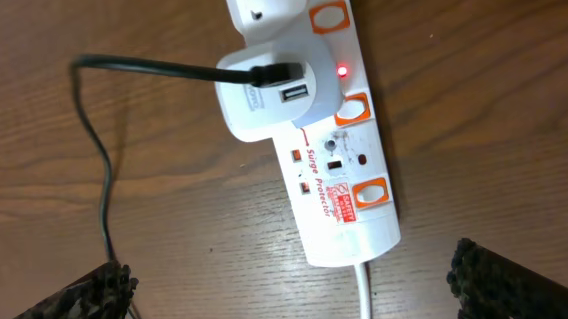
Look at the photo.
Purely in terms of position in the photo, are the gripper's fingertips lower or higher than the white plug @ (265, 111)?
Lower.
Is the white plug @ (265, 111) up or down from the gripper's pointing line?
Up.
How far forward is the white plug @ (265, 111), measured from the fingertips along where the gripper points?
0.095m forward.
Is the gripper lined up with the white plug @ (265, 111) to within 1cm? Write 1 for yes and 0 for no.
0
